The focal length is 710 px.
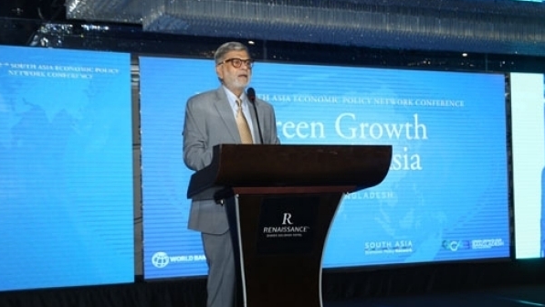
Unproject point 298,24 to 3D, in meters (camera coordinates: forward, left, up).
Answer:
(4.93, -0.18, 0.90)

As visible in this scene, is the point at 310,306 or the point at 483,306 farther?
the point at 483,306

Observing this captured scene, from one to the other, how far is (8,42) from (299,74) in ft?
6.68

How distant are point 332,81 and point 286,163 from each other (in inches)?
129

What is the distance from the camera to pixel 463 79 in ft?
19.1

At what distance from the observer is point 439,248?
5.65m

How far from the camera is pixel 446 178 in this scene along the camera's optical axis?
5715 millimetres

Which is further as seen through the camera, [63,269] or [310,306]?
[63,269]

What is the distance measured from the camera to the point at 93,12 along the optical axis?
4692mm

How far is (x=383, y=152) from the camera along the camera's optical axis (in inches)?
90.6

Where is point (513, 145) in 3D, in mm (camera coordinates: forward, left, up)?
(5913, -2012, 65)

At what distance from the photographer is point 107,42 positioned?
499 cm

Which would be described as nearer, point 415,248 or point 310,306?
point 310,306

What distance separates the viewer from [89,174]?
481 centimetres

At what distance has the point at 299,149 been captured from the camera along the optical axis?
2204 mm

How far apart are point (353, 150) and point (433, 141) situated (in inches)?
141

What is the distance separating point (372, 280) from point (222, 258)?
10.4 ft

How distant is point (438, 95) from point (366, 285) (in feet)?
5.36

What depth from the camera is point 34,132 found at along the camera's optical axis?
4.68 m

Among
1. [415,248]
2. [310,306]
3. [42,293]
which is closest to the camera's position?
[310,306]

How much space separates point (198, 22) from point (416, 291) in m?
2.72

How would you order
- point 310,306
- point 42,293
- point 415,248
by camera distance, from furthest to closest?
point 415,248, point 42,293, point 310,306

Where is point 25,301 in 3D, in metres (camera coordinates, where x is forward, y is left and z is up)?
(4.65, 1.62, -0.97)
